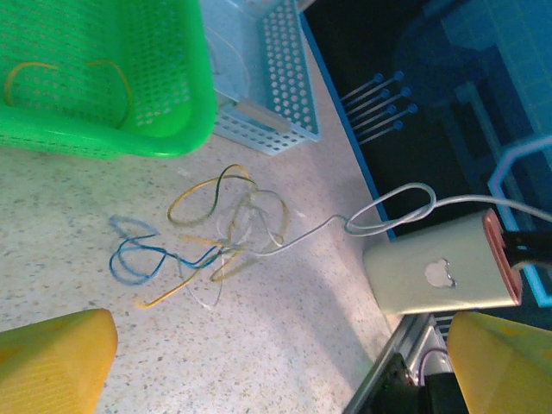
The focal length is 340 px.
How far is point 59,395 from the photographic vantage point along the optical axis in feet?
0.237

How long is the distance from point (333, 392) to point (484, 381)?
40.4 centimetres

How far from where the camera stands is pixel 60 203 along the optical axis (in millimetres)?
265

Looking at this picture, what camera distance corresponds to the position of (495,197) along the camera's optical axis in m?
0.630

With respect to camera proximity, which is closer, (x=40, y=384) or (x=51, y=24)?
(x=40, y=384)

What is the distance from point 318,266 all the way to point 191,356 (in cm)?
23.9

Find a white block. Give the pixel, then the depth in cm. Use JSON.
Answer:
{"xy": [404, 279], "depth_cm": 54.7}

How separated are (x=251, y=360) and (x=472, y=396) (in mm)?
301

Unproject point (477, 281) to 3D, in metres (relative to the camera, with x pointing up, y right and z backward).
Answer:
(-0.108, 0.289, -0.477)

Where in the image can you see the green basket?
(163, 137)

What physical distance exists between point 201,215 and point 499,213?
57.1cm

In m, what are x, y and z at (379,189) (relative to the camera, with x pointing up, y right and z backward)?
(0.039, 0.233, -0.759)

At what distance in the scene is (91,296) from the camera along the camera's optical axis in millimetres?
260

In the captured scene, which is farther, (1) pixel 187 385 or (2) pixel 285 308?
(2) pixel 285 308

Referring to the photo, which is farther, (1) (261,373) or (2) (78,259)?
(1) (261,373)

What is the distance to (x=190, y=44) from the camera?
297 mm

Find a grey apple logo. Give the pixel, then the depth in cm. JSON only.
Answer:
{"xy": [440, 273], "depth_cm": 51.0}

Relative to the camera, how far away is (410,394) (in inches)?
18.02

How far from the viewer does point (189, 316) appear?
31.6 cm

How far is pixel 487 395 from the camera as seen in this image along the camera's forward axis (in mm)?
77
